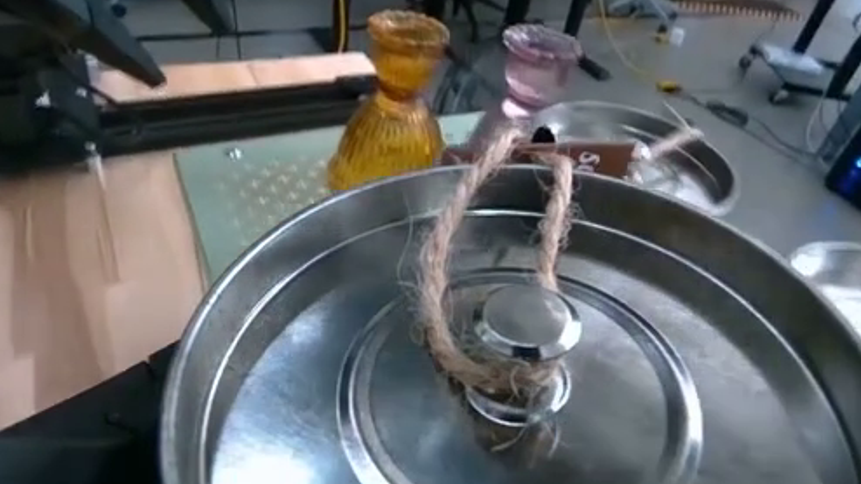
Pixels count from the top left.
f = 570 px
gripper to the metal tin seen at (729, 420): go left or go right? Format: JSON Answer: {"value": "right"}
